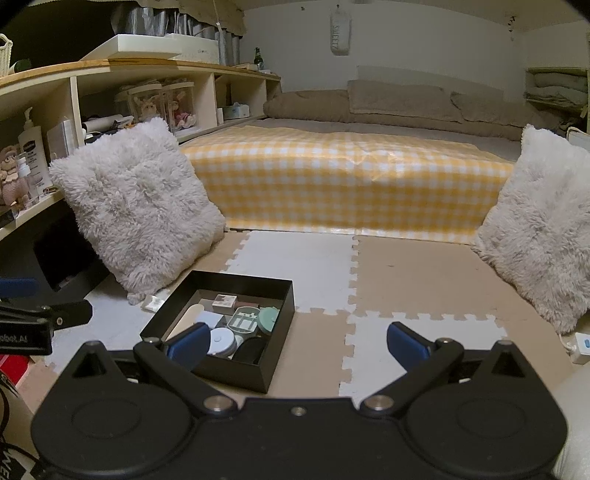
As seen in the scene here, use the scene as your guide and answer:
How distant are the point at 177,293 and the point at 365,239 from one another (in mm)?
465

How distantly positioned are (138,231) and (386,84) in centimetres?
178.9

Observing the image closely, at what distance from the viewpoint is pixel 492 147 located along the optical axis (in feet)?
3.73

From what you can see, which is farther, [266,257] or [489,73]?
[489,73]

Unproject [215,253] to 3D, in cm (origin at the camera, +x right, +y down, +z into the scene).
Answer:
(-21.6, -0.7, 66.9)

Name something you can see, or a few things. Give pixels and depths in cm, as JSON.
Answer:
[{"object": "floor mat", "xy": [424, 270], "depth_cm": 56.2}]

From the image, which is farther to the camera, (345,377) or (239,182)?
(239,182)

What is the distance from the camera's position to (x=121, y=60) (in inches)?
18.12

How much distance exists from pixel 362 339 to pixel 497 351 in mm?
361

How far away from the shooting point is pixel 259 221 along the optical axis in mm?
763

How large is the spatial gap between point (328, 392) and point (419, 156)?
0.54 meters

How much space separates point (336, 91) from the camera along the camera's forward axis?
5.214 ft

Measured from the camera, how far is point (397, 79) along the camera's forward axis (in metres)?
1.59

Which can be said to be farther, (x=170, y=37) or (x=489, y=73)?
(x=489, y=73)

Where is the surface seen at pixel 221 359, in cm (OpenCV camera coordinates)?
(-9.8, 12.8, 31.3)

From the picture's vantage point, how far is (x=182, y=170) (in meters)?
0.60

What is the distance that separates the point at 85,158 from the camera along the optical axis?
15.83 inches

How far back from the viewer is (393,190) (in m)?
0.60
